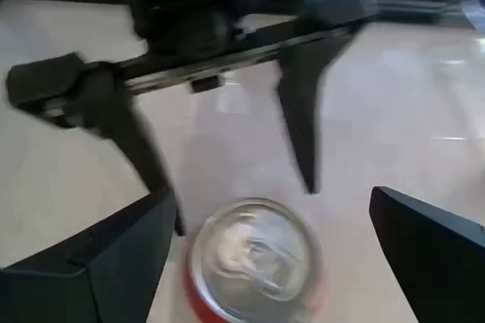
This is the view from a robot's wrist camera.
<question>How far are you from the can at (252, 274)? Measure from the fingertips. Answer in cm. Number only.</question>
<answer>16.0</answer>
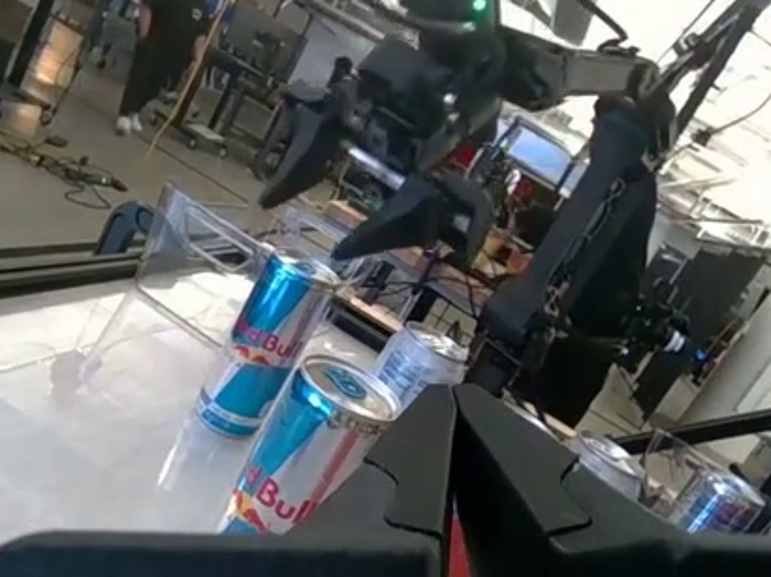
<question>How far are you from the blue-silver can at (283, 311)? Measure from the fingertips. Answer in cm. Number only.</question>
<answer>33.2</answer>
